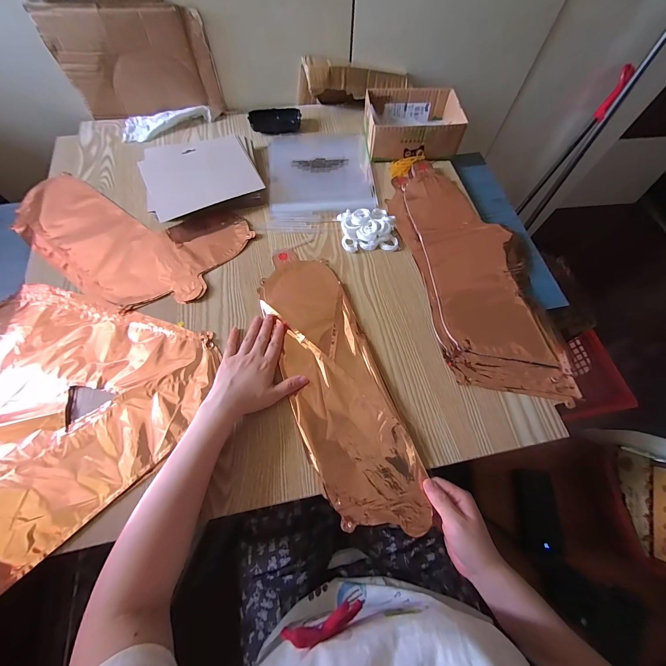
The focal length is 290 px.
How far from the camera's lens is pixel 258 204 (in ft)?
1.826

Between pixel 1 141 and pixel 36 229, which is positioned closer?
pixel 36 229

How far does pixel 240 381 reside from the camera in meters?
0.379

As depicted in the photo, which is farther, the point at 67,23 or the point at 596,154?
the point at 596,154

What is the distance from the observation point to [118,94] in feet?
2.040

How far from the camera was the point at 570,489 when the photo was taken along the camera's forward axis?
72.3 cm

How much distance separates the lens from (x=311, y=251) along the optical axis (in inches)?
20.46

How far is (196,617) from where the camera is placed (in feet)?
2.687

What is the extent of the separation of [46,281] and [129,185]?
0.237 metres

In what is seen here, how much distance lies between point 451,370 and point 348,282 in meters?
0.214

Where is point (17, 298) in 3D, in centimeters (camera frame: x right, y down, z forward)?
(-51.8, -5.7, 48.0)

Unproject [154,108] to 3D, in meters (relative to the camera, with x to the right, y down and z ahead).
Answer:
(-0.397, -0.499, 0.652)

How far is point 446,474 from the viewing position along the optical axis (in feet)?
2.281

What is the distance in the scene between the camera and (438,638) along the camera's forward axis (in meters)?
0.228

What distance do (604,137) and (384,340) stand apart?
1.338 meters

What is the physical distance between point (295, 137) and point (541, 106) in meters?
0.803

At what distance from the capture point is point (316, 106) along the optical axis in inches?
27.28

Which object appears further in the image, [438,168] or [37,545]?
[438,168]

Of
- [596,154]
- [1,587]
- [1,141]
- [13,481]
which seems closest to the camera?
[1,587]

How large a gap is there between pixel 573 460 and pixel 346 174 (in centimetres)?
85.0

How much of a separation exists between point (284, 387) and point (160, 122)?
2.188ft

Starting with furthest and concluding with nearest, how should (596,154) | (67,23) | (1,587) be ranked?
(596,154) > (67,23) > (1,587)

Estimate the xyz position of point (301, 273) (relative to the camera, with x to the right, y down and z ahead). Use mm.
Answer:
(-53, -102, 498)
